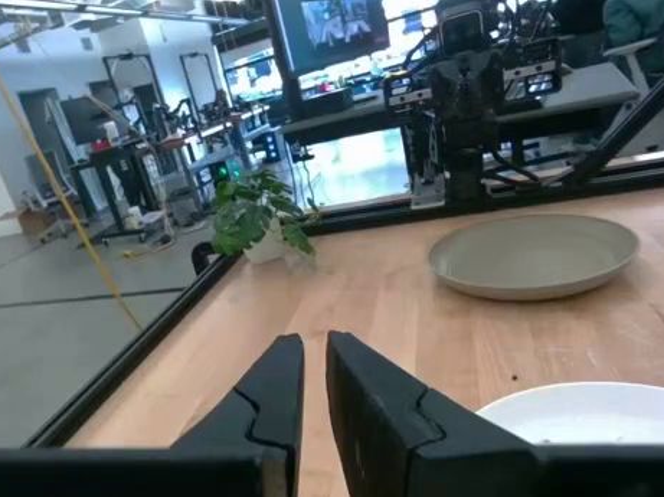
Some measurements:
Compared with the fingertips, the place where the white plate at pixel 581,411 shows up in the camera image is lower.
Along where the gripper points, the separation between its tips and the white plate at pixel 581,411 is 149 millimetres.
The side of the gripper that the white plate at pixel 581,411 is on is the right.
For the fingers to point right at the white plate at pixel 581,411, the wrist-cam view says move down.
